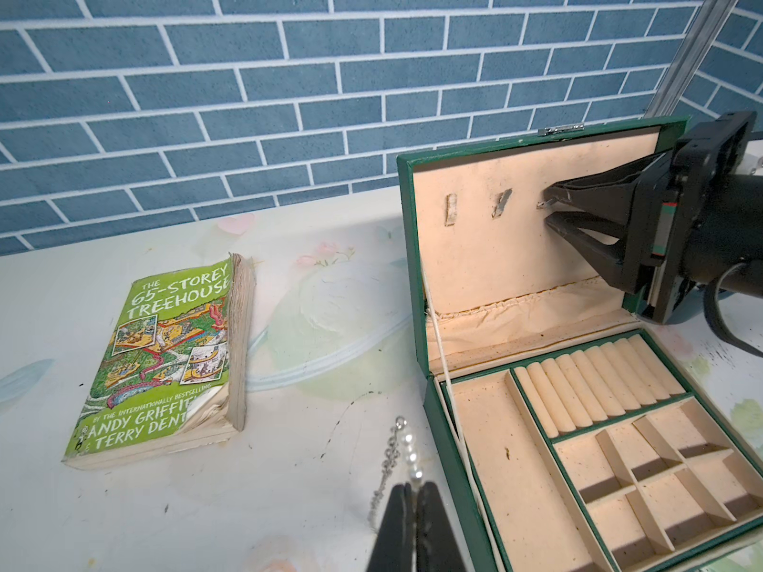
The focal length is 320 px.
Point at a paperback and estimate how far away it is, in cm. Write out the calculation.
Location: (165, 362)
Edge pixels: (103, 357), (247, 367)
Apparent span = sqrt((247 - 103)^2 + (367 - 357)^2) = 144 px
True span: about 13.6 cm
Depth = focal length * true span / apparent span = 320 * 13.6 / 144 = 30.2 cm
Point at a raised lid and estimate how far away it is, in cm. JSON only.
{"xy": [487, 257], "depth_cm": 25.3}
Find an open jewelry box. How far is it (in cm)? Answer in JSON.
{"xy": [435, 412], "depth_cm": 26.9}
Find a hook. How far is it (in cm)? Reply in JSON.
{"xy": [545, 203], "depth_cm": 24.1}
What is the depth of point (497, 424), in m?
0.261
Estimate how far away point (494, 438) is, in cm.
25.5
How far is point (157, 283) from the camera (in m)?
0.366
